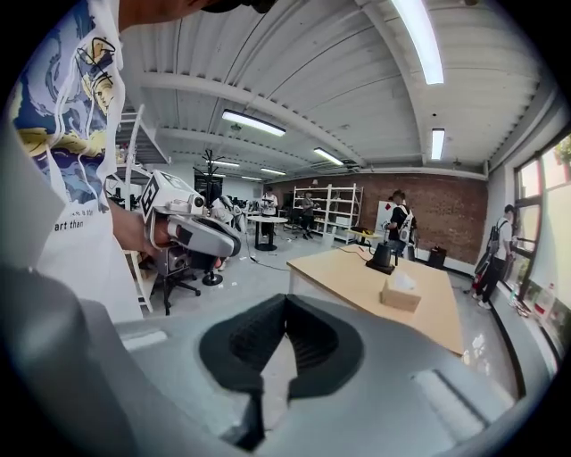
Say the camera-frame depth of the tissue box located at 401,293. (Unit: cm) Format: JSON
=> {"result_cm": 42.9}
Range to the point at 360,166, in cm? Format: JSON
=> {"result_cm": 401.4}
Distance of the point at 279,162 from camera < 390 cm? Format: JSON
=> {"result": false}
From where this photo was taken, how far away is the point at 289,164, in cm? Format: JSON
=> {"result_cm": 520.6}
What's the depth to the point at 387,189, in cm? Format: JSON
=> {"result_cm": 356.4}
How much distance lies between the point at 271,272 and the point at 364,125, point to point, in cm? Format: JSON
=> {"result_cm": 328.3}
